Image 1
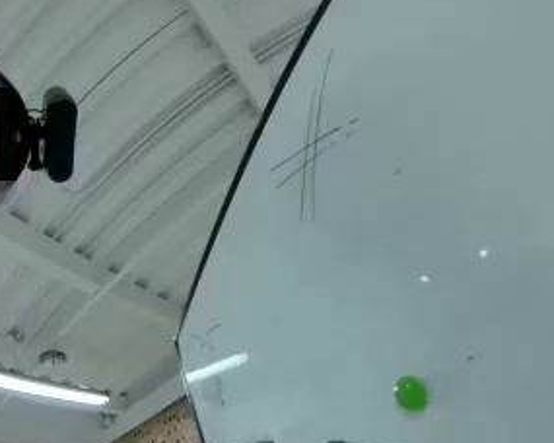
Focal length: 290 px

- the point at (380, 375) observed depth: 23.4 cm
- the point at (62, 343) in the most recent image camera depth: 221.6 cm
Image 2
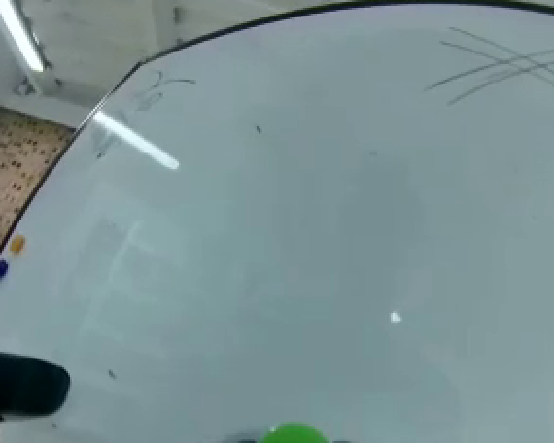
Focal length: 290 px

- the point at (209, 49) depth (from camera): 43.9 cm
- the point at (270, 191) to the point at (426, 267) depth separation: 6.7 cm
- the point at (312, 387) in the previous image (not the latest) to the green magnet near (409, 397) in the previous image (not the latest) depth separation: 9.7 cm
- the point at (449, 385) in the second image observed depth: 9.4 cm
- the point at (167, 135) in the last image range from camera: 30.7 cm
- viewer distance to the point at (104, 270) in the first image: 201.6 cm
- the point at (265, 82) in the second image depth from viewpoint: 29.2 cm
